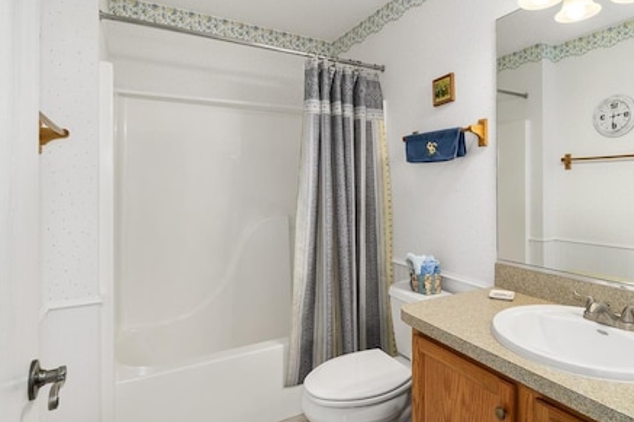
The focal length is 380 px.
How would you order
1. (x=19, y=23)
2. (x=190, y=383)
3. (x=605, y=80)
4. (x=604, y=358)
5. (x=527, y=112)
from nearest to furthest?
(x=19, y=23), (x=604, y=358), (x=605, y=80), (x=527, y=112), (x=190, y=383)

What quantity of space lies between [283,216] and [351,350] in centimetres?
113

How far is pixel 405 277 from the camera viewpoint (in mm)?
2209

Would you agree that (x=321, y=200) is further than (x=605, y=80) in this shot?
Yes

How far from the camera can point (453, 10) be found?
1742mm

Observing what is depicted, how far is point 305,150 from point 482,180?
95 centimetres

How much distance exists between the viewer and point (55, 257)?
1.62 metres

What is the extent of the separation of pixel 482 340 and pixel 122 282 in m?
2.17

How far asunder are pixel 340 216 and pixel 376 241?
11.0 inches

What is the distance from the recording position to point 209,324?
2.67 meters

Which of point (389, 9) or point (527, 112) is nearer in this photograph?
point (527, 112)

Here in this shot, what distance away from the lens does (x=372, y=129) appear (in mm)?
2219

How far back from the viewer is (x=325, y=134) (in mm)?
2087

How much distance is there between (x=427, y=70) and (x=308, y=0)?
876mm

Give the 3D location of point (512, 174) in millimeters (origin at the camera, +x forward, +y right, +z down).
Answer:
(1520, 850, -157)

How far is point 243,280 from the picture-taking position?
2.76 metres

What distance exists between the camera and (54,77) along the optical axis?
1.59 m

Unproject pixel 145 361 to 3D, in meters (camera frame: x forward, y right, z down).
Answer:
(2.47, -1.01, 0.91)

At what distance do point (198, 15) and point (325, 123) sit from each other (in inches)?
47.2

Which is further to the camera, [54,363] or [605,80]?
[54,363]

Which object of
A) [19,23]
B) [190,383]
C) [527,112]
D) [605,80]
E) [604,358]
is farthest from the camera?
[190,383]

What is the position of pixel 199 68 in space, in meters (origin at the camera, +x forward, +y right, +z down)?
(2.58, -0.76, -0.95)

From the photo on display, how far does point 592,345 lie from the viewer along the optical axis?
1046 mm
